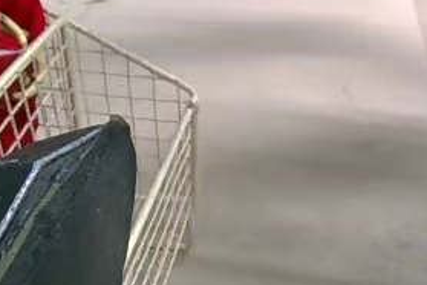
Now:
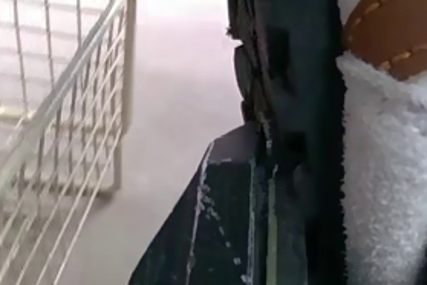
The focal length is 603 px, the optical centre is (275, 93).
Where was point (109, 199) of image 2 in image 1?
[185, 254]
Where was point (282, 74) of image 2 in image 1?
moved
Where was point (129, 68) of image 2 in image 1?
[195, 157]
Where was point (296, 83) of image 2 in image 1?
moved
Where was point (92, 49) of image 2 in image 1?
[168, 161]
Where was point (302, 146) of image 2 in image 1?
moved
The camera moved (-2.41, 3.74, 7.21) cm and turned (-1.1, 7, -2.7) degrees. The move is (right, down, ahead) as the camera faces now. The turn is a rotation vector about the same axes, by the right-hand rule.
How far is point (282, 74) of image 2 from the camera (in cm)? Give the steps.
Match in image 1: it moved, so can't triangulate
Estimated depth ≈ 7.1 cm
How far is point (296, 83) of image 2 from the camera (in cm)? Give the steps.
Match in image 1: it moved, so can't triangulate
Estimated depth ≈ 7.0 cm
